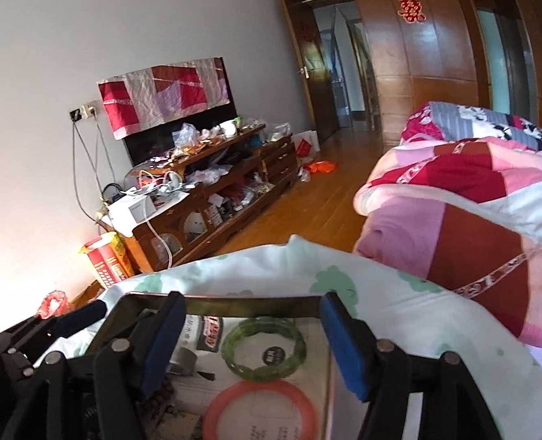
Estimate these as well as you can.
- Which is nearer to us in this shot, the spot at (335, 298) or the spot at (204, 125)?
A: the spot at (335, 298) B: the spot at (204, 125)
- A
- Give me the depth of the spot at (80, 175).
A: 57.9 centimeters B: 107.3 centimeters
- B
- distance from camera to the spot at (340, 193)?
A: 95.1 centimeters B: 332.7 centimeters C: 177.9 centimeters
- C
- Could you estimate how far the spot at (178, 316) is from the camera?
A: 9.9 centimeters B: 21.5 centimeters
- A
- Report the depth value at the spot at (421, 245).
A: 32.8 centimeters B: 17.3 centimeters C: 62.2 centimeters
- A
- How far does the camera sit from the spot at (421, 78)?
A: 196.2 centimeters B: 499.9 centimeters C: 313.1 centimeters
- A
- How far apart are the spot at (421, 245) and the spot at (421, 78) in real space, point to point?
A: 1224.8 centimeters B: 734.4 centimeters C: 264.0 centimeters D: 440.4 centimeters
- C
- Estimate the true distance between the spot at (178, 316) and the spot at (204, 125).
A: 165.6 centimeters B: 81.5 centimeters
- A
